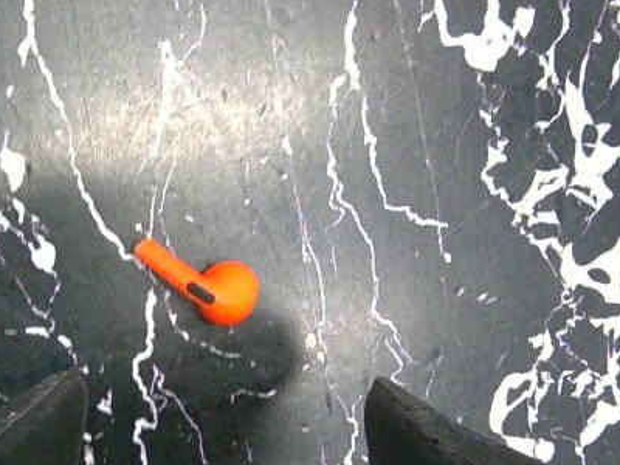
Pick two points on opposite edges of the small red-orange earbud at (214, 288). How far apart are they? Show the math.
Actual span ≈ 2.6 cm
Endpoints: (155, 274), (255, 299)
Apparent span = sqrt((255 - 155)^2 + (299 - 274)^2) = 103 px
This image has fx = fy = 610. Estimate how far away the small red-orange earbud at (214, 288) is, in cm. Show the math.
Depth = focal length * actual span / apparent span = 610 * 2.6 / 103 = 15.4 cm
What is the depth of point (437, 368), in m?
0.18
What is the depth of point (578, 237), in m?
0.19
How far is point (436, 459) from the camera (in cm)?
9.7
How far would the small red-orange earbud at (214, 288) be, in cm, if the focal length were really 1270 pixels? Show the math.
Depth = focal length * actual span / apparent span = 1270 * 2.6 / 103 = 32.1 cm
